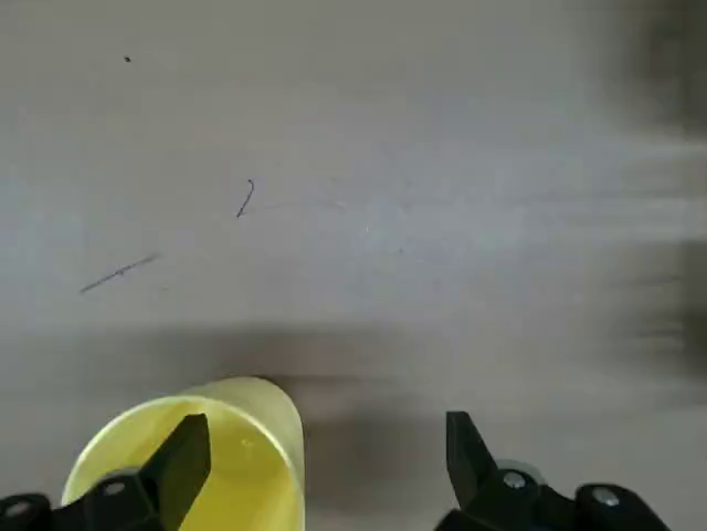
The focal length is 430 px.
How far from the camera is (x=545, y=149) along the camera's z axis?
0.218 meters

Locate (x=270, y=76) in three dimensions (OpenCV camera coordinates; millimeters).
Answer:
(-44, -98, 219)

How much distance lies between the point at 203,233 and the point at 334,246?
0.066m

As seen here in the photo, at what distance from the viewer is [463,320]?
21.3cm

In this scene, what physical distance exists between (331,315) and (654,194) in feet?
0.577

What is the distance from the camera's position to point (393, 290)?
21.4 centimetres

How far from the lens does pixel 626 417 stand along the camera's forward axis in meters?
0.211

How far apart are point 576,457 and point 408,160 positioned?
17.0 cm

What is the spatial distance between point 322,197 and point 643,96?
17.4 centimetres

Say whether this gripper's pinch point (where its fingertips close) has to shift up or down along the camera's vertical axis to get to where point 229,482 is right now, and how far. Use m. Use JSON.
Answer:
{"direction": "down", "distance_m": 0.046}

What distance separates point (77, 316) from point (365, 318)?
144 millimetres

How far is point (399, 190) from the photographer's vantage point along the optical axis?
21.6 cm

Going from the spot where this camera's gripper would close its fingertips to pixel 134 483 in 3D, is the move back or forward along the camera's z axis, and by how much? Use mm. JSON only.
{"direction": "back", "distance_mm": 56}

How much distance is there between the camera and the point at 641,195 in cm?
21.7

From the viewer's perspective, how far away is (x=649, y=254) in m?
0.215

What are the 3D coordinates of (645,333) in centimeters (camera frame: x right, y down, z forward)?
(14.6, 3.3, 21.3)

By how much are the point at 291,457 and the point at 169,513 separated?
0.126ft

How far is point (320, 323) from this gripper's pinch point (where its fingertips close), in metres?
0.064

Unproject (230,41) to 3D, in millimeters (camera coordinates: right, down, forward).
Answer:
(-64, -117, 220)

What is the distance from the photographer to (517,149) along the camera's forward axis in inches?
8.57

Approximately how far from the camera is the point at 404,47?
22.0 centimetres

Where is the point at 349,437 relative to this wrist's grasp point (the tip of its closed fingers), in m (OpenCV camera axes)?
(0.006, 0.029, 0.055)
